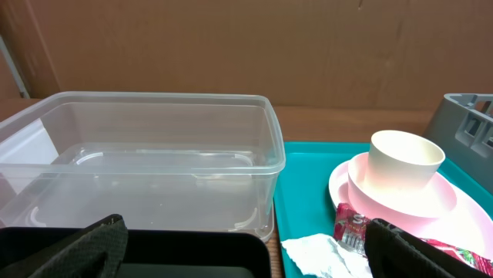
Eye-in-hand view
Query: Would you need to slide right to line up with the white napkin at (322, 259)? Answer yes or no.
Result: yes
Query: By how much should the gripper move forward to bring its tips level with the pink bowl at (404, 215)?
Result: about 12.5 cm
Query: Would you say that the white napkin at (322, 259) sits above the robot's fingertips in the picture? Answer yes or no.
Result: no
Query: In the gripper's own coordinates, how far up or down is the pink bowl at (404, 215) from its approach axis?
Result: down by 10.9 cm
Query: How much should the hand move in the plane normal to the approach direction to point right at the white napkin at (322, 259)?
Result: right by 7.6 cm and down by 14.4 cm
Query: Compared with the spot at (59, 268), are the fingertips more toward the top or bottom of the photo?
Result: top
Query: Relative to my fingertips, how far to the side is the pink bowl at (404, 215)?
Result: right by 16.3 cm
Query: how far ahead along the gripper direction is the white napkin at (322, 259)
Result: about 10.0 cm
